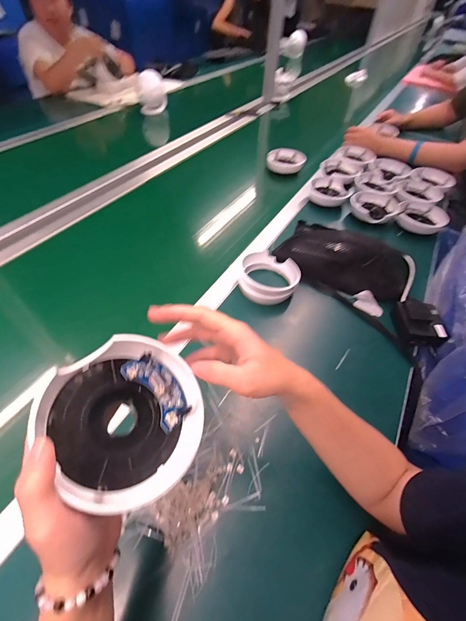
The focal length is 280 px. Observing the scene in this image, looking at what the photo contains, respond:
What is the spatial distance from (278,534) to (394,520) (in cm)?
14.5

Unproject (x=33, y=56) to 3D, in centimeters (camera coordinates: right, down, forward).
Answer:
(-96.4, -122.6, 137.1)

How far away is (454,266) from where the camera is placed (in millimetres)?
562

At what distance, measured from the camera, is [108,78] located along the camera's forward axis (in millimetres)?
1424

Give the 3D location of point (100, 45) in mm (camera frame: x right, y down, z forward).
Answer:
(-665, -1336, 1429)

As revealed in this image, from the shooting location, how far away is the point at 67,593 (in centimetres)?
17.0

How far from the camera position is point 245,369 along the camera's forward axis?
0.232 m

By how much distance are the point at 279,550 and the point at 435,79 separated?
281.3 cm

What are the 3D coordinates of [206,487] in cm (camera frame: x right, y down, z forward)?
(-3.3, 22.1, 35.4)

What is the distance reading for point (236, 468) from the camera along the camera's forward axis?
1.222 ft

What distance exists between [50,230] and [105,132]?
128.7cm

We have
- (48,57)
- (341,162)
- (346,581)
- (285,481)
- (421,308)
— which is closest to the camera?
(346,581)

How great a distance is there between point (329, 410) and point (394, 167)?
93.2cm

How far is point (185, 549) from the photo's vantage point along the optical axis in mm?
318

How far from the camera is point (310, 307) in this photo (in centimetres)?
56.3

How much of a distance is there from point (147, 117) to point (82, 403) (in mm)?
1460

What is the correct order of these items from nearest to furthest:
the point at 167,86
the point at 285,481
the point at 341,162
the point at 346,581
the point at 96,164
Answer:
the point at 346,581 → the point at 285,481 → the point at 341,162 → the point at 167,86 → the point at 96,164

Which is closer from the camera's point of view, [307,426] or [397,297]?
[307,426]

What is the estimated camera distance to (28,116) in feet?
6.555

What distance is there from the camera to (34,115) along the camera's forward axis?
6.623 feet

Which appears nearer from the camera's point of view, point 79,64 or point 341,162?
point 341,162

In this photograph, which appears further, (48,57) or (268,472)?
(48,57)

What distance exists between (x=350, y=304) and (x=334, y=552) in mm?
388
